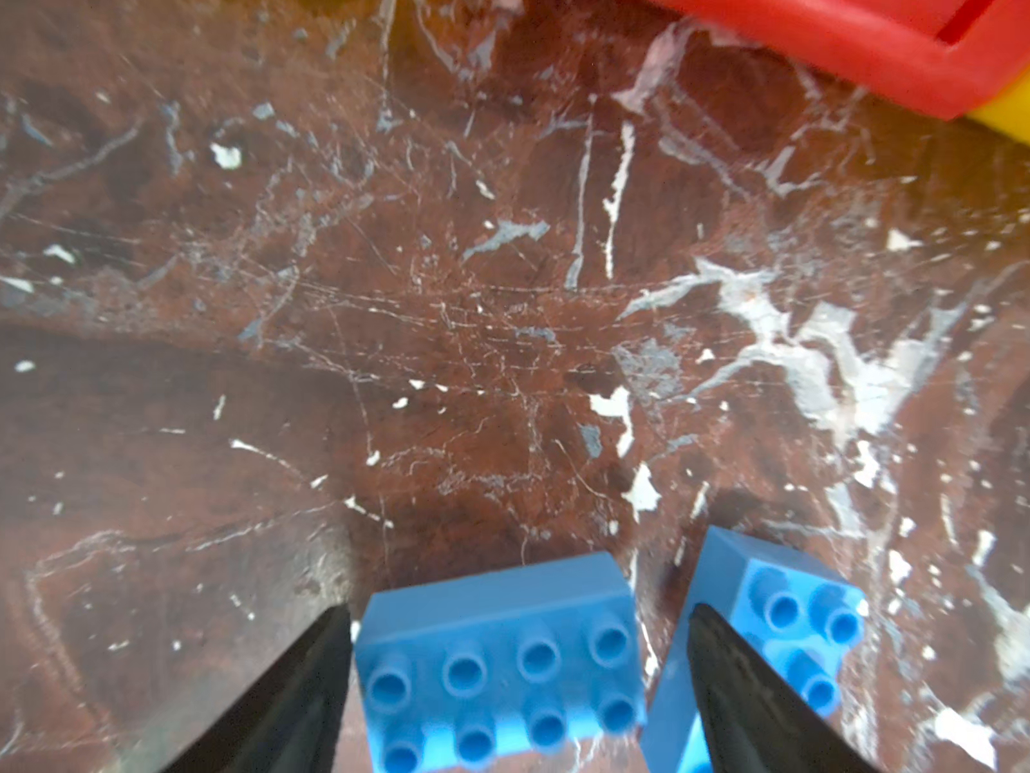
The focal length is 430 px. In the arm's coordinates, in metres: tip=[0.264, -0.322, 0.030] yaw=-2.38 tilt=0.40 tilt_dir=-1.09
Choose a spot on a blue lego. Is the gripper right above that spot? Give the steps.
Blue lego: pixel (501, 658)
Where the gripper would land: (513, 628)
Error right in the image ≈ -0.002 m
Error up in the image ≈ -0.006 m
Image right, in the arm's axes = (cos(yaw), sin(yaw)) = (cos(-2.38), sin(-2.38)) = (-0.724, -0.690)
Image up, in the arm's axes = (-sin(yaw), cos(yaw)) = (0.690, -0.724)
Move = error right * image right + error up * image up = -0.002 * (-0.724, -0.690) + (-0.006) * (0.690, -0.724) = (-0.003, 0.006) m
Target = tip + move = (0.264, -0.322) + (-0.003, 0.006) = (0.261, -0.316) m
Length of the move = sqrt((-0.003)^2 + 0.006^2) = 0.007 m
Lined up (within 0.02 m)? 0.007 < 0.02, so yes
